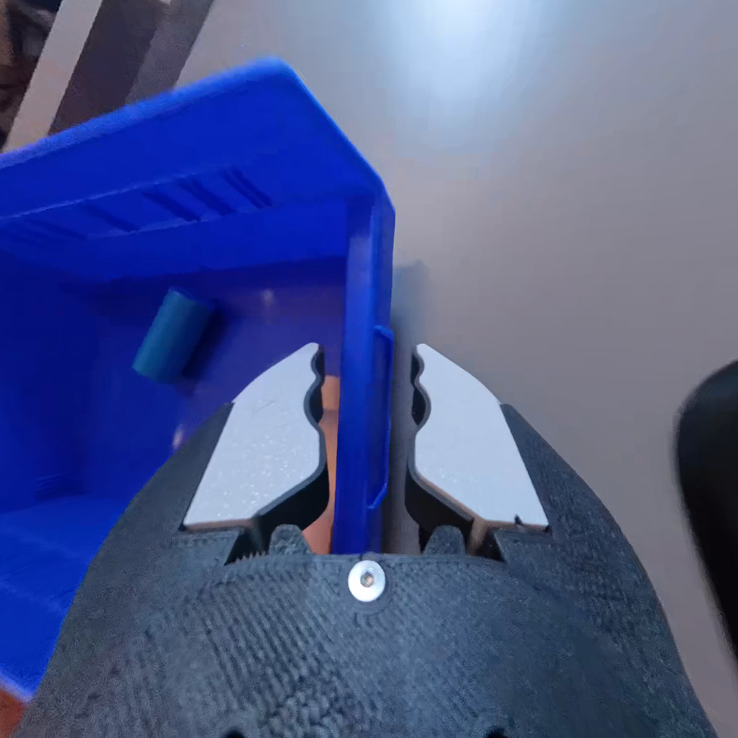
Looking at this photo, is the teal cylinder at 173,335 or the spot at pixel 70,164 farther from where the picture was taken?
the teal cylinder at 173,335

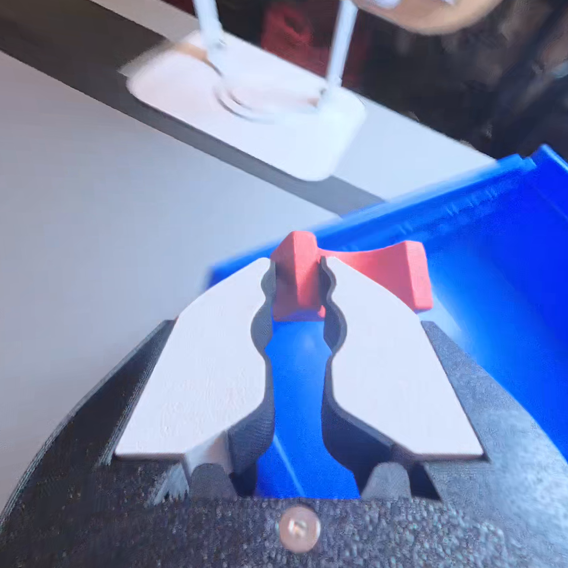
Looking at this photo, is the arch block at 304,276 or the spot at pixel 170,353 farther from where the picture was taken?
the arch block at 304,276

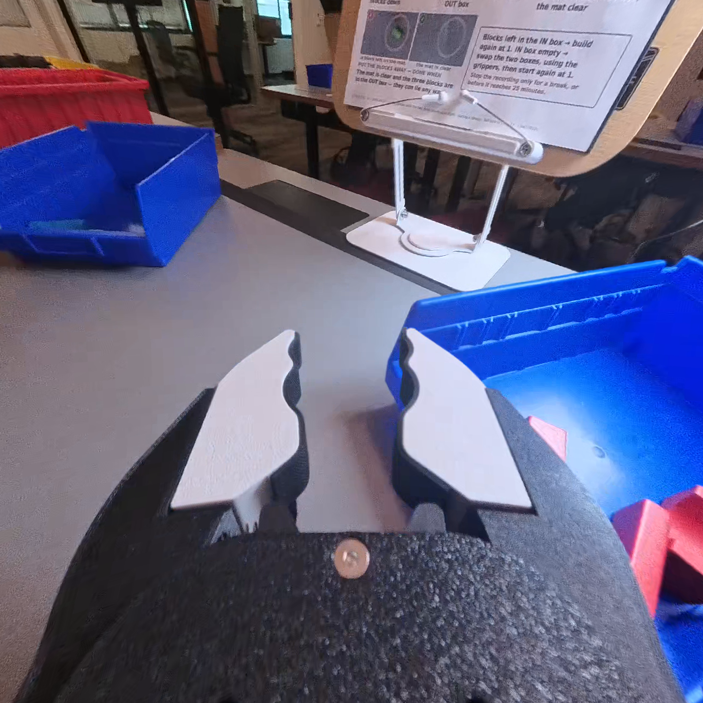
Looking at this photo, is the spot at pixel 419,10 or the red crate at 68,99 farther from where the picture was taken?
the red crate at 68,99

